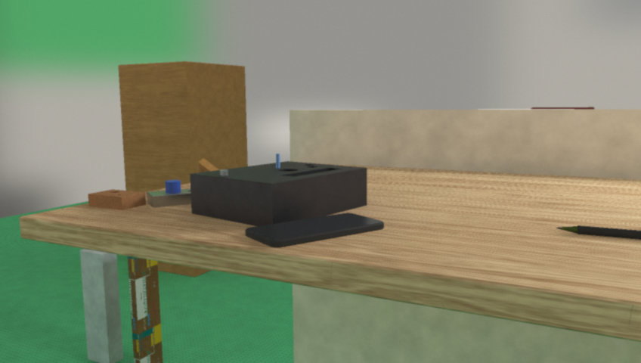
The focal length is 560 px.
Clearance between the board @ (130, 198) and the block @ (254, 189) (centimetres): 10.4
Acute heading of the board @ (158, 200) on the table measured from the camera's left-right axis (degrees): 27
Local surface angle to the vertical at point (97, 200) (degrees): 0
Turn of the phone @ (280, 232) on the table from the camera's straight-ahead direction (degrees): 56
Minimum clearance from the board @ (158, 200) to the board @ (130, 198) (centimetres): 0.4
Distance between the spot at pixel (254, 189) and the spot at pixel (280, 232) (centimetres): 8.5
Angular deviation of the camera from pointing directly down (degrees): 82
